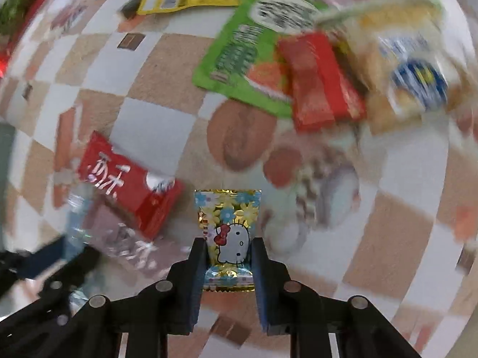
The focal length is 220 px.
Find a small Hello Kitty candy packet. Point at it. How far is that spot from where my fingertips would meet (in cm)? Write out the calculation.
Where the fingertips would meet: at (227, 245), depth ≈ 12.9 cm
Small Hello Kitty candy packet: at (227, 213), depth ≈ 11.6 cm
Ahead = object depth - fingertip depth = 11.6 - 12.9 = -1.3 cm
Right of the fingertips ≈ 0.0 cm
Down from the fingertips ≈ -2.1 cm
Distance = √(ahead² + right² + down²) = √((-1.3)² + 0.0² + (-2.1)²) = 2.5 cm
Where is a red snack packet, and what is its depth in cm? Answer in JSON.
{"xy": [133, 184], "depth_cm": 13.5}
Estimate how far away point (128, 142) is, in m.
0.14
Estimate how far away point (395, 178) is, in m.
0.11
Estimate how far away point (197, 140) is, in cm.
13.4
